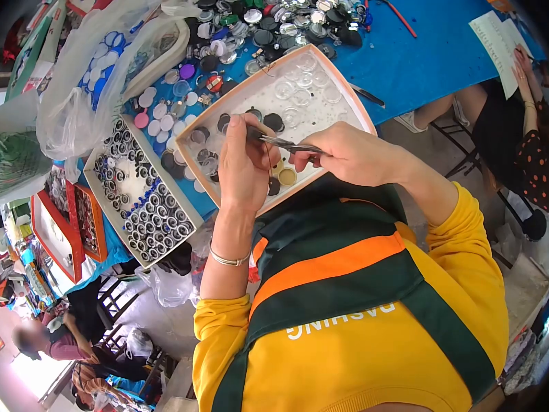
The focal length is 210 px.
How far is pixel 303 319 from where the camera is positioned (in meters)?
0.192

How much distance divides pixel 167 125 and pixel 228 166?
0.220 metres

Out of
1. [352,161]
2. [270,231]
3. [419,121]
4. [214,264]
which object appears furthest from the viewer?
[419,121]

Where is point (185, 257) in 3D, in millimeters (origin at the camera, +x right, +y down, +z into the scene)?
(-268, 155, 587)

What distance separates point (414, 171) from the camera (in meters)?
0.193

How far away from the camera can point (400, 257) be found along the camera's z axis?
21.4 centimetres

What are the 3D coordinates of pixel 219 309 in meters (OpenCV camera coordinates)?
(-0.080, 0.154, 0.278)

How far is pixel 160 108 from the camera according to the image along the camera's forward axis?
33.0cm

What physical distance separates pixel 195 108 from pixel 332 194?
1.048 ft

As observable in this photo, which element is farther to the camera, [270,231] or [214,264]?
[270,231]

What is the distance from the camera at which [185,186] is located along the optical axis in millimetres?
373

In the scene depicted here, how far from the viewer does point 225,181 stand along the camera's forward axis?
0.735 ft

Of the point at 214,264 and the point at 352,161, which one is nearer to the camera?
the point at 352,161

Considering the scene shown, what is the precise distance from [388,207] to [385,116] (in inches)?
7.10

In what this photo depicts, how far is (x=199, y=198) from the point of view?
1.252 feet

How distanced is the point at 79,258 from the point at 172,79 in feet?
1.661

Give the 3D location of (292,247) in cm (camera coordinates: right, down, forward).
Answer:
(2.7, 6.1, 30.8)

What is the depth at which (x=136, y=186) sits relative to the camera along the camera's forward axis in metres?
0.376

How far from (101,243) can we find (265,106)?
520 millimetres

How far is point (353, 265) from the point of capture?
231 millimetres

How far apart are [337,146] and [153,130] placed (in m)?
0.336

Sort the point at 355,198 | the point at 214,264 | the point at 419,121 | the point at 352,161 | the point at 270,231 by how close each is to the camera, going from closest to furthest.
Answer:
the point at 352,161 < the point at 214,264 < the point at 355,198 < the point at 270,231 < the point at 419,121

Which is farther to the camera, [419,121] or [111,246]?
[419,121]
